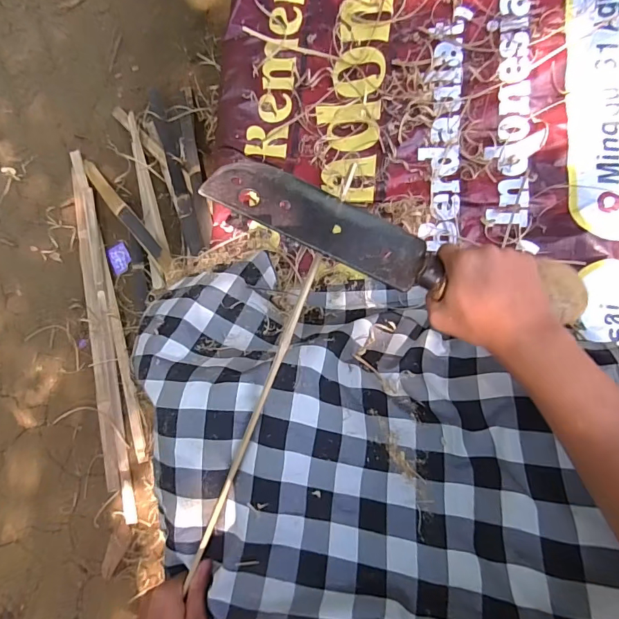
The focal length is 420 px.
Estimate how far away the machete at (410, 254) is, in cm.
39.5
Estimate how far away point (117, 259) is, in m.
1.151
